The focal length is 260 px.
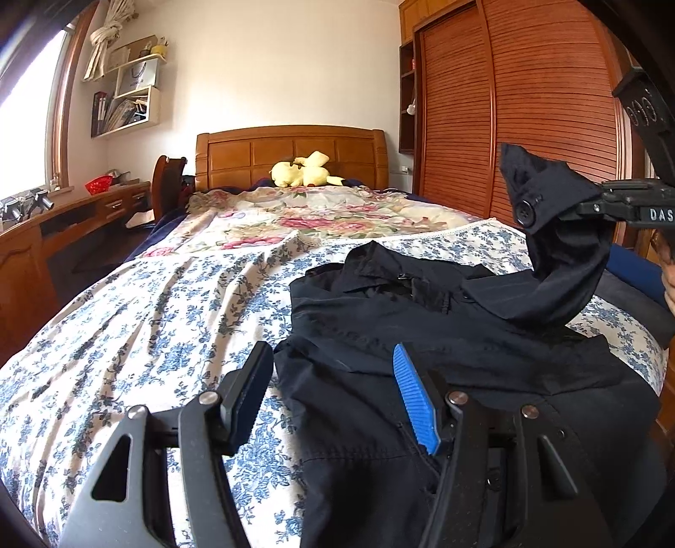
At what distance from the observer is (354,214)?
117.8 centimetres

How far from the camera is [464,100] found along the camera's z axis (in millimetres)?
1068

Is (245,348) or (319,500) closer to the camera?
(319,500)

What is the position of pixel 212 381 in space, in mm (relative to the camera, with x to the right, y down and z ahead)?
(-146, 120, 265)

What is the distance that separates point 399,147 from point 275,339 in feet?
6.96

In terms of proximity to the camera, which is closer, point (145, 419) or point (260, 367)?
point (145, 419)

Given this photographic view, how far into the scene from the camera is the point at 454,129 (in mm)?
1230

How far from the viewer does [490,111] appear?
36.21 inches

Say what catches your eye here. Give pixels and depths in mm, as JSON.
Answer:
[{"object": "dark coat", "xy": [422, 337], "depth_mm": 332}, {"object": "floral sheet", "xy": [147, 316], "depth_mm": 362}]

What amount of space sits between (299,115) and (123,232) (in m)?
1.48

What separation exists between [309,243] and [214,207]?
868 mm

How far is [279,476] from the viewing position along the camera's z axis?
157mm

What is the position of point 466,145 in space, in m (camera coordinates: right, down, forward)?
(0.729, -0.750, 1.162)

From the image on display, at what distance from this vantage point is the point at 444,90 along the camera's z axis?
1193mm

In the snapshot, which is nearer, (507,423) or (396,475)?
(507,423)

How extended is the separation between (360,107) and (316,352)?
6.829 ft

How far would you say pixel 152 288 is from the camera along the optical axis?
0.47 m

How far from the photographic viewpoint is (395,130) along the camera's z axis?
1901 mm
